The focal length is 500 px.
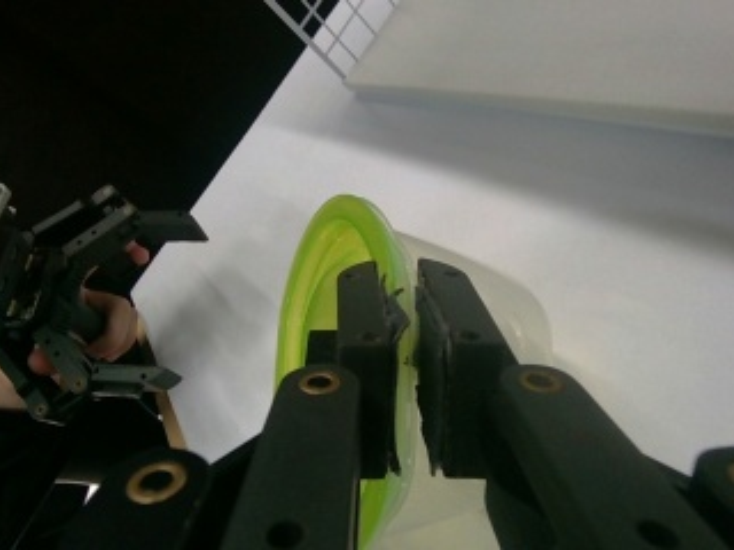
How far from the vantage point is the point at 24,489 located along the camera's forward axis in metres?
0.379

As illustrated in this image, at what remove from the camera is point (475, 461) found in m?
0.080

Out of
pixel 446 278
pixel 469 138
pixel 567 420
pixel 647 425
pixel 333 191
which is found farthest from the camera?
pixel 333 191

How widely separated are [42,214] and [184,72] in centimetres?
44.8

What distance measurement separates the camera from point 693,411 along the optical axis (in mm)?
150

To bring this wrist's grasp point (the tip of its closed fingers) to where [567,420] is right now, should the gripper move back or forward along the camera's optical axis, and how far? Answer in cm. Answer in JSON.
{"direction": "back", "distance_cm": 4.9}

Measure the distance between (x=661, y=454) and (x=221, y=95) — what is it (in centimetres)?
122.5

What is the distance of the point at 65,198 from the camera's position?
108.0 centimetres

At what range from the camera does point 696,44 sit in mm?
189

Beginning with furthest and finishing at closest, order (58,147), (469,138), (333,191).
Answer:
(58,147), (333,191), (469,138)

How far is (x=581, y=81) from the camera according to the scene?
0.218 m

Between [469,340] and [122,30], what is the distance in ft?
4.020

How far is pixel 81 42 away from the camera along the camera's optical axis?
1013 mm

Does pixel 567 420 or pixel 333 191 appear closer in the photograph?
pixel 567 420

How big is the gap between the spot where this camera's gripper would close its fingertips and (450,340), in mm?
35

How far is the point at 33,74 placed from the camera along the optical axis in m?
0.988

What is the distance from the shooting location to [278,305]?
0.321 m

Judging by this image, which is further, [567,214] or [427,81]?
[427,81]

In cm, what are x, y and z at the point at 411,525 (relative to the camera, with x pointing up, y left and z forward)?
(-9.8, -1.7, 19.3)

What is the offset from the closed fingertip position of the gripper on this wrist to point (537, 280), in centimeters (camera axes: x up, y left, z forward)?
(0.6, -6.4, 9.3)

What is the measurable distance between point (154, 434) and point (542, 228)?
0.429 m

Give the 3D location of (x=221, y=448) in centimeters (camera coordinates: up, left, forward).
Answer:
(-10.3, 8.7, 29.4)

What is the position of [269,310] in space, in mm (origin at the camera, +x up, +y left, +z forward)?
(-23, 64, 325)

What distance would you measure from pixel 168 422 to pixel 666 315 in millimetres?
313

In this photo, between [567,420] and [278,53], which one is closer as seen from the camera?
[567,420]

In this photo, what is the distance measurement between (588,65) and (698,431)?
0.510 feet

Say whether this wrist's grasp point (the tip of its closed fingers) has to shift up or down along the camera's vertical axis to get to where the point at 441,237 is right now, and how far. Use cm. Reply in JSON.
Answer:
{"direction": "up", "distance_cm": 2.8}
